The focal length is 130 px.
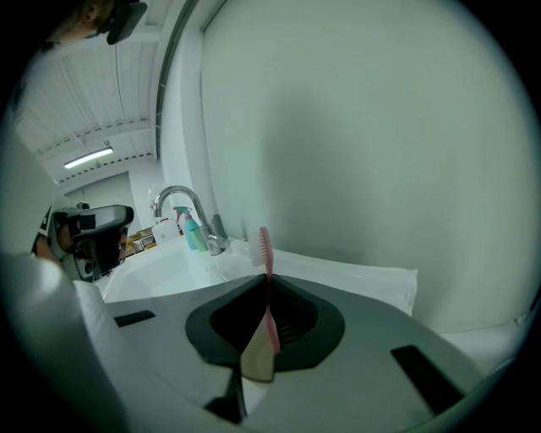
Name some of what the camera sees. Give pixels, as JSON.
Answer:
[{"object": "pink toothbrush", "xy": [265, 249]}]

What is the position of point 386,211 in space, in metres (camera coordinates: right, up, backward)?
(0.249, 0.008, -0.218)

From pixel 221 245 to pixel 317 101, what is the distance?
1.606 feet

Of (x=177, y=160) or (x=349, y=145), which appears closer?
(x=349, y=145)

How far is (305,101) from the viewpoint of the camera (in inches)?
10.17

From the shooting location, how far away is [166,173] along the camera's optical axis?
180.1 cm

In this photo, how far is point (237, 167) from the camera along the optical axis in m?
0.520

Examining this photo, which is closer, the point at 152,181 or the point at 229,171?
the point at 229,171

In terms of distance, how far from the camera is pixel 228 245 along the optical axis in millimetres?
403

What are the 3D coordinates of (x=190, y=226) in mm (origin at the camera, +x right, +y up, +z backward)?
(-342, -49, -497)

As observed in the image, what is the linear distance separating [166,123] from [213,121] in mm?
1089

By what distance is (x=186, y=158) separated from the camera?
55.8cm

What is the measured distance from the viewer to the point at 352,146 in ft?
0.753

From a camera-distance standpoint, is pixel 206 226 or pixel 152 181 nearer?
pixel 206 226

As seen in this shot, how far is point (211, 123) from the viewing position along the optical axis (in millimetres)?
574

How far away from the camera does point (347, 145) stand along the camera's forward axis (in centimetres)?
23.7

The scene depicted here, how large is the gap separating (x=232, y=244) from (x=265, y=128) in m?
0.393

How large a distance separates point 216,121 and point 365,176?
69.3cm
